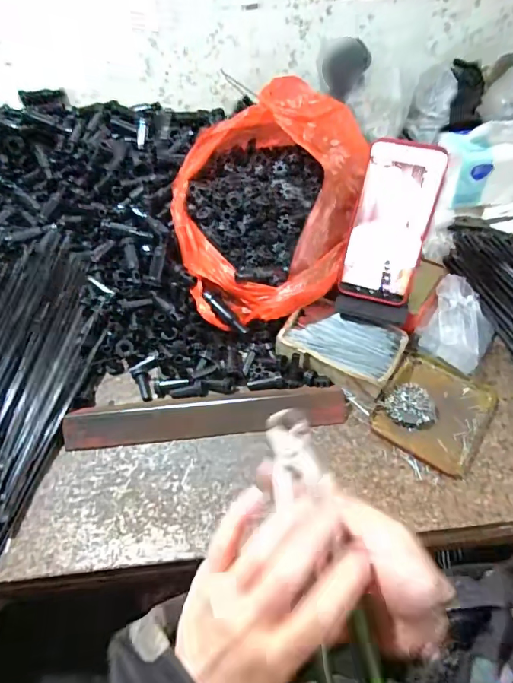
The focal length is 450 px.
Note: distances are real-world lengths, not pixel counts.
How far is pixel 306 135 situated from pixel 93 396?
0.376m

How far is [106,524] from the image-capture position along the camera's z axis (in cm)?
41.2

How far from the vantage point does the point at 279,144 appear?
620 mm

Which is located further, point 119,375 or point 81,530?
point 119,375

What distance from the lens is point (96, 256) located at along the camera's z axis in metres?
0.551

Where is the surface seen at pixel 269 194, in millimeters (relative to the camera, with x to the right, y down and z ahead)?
(15, -176, 532)

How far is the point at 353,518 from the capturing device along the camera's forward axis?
0.273 m

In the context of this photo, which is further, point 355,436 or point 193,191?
point 193,191

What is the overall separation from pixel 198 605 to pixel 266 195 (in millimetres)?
426

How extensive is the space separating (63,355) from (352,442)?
31.9 cm

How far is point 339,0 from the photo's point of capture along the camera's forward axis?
642mm

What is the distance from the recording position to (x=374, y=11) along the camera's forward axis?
0.656 meters

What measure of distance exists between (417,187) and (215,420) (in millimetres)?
322

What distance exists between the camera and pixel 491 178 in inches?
25.08

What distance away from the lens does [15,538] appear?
0.405 metres

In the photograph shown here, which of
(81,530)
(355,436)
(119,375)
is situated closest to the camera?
(81,530)

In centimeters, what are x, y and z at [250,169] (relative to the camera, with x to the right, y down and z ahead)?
(-0.8, -22.1, 57.2)

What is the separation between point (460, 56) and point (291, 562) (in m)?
0.813

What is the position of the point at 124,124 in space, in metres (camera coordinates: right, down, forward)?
(-0.201, -0.331, 0.679)

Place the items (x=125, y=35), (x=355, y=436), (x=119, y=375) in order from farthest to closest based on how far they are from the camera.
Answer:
(x=125, y=35)
(x=119, y=375)
(x=355, y=436)

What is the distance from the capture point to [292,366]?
49.8cm

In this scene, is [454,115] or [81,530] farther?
[454,115]

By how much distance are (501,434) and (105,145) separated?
652 millimetres
